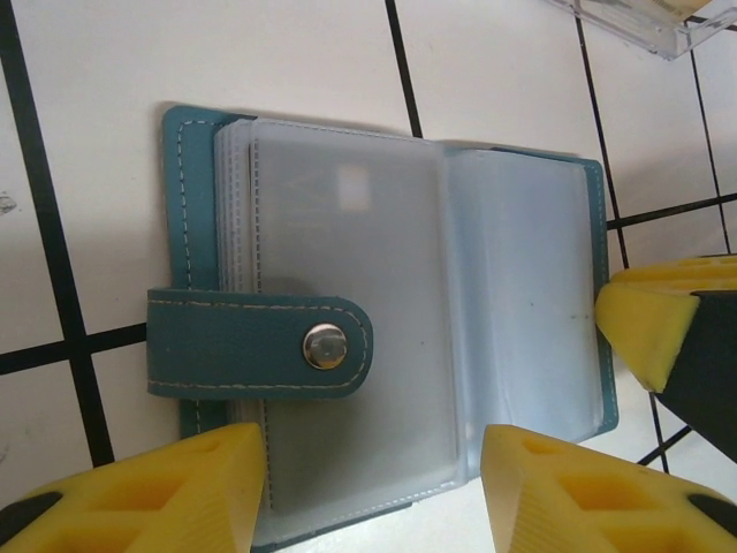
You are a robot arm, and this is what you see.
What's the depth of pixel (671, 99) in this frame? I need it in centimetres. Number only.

22.7

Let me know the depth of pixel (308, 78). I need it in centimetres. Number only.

12.4

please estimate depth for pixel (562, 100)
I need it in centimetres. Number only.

18.1

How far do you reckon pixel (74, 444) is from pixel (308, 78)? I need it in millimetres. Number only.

103

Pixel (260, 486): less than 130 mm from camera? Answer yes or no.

yes

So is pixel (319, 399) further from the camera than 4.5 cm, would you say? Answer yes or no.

yes

